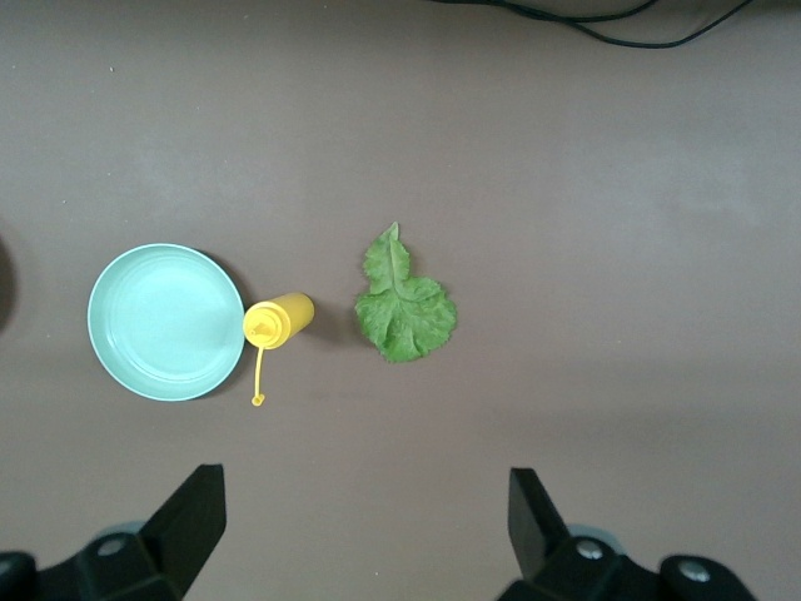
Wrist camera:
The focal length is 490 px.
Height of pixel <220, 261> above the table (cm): 0.0
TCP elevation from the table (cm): 45.4
